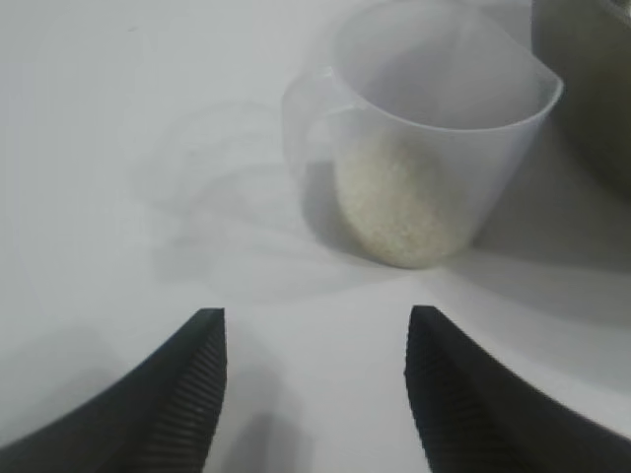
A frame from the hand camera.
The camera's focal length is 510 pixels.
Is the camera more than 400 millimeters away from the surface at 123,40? no
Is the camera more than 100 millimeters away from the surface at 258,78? yes
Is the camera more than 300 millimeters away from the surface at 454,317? no
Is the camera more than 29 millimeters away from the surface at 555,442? yes
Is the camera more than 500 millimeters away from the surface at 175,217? no
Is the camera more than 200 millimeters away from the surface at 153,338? no
